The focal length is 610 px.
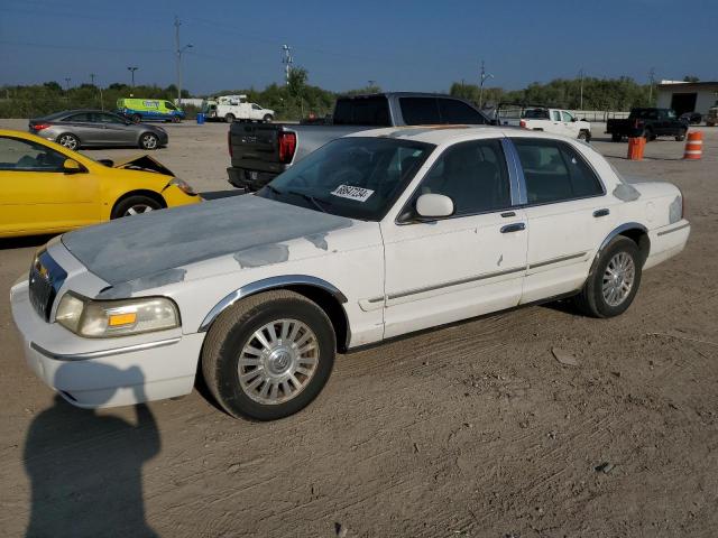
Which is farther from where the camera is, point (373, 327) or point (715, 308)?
point (715, 308)

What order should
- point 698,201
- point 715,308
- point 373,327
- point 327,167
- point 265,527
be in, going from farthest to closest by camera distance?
point 698,201
point 715,308
point 327,167
point 373,327
point 265,527

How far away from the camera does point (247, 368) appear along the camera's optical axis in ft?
10.6

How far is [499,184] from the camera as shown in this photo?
4.18m

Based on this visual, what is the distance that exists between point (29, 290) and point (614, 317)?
14.3ft

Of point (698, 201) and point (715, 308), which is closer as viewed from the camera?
point (715, 308)

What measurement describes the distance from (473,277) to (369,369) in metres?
0.93

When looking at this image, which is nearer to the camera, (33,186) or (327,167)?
(327,167)

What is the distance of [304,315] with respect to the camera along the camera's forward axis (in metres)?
3.30

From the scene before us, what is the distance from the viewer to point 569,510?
270 cm

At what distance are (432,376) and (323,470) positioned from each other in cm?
121

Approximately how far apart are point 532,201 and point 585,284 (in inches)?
36.7

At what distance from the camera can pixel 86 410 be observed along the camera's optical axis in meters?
3.48

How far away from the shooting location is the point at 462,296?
3.96m

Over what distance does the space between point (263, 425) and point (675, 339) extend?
10.7 ft

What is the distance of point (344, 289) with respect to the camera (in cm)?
343

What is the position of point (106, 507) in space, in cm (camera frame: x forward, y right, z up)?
(267, -111, -105)

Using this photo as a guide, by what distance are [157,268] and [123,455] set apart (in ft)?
3.15

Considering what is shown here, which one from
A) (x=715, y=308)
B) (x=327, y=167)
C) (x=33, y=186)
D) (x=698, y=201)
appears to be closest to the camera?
(x=327, y=167)

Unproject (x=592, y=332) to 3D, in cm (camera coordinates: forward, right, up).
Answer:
(477, 184, -50)

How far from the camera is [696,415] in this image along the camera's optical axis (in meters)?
3.52

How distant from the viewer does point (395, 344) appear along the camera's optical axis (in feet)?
14.6

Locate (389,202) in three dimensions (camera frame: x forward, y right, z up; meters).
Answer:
(3.70, 0.19, 0.41)
